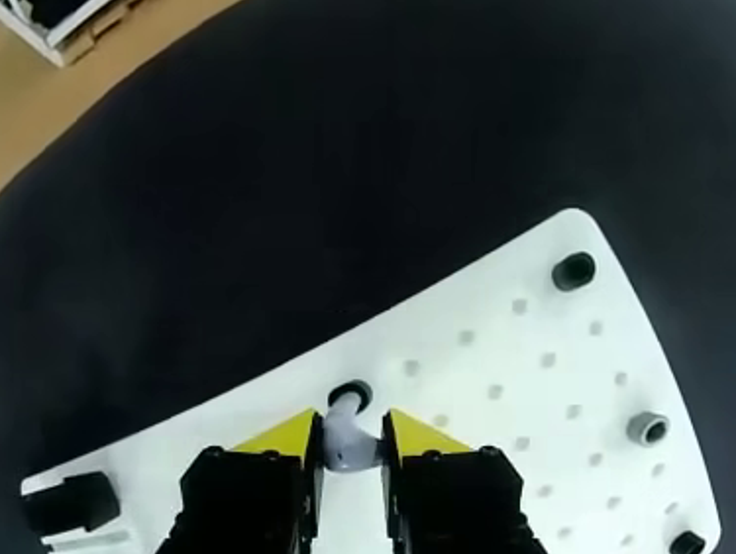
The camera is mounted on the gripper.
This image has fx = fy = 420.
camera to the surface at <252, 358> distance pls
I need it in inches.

5.7 inches

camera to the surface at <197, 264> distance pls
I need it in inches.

6.1 inches

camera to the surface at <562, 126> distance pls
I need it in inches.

5.6 inches

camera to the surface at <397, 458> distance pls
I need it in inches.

3.5 inches

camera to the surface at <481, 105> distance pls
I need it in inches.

5.8 inches

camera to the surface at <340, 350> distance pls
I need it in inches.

5.2 inches

